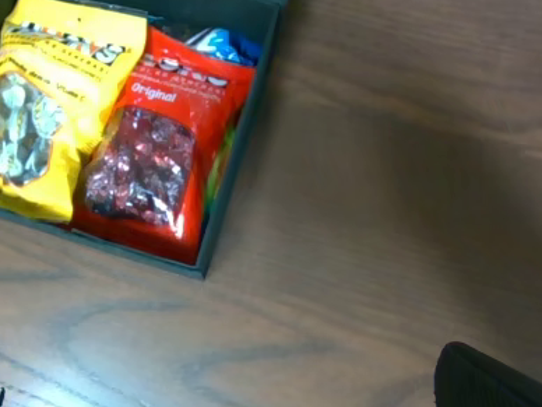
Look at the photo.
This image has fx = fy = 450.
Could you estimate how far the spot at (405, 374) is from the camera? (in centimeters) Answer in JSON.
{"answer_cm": 33.5}
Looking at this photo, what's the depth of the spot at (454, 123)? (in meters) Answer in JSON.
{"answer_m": 0.385}
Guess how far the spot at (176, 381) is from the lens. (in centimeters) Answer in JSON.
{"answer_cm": 31.2}
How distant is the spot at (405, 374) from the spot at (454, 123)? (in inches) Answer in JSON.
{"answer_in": 7.8}
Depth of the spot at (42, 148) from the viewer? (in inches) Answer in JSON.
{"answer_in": 11.1}
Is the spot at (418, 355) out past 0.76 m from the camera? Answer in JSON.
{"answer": false}
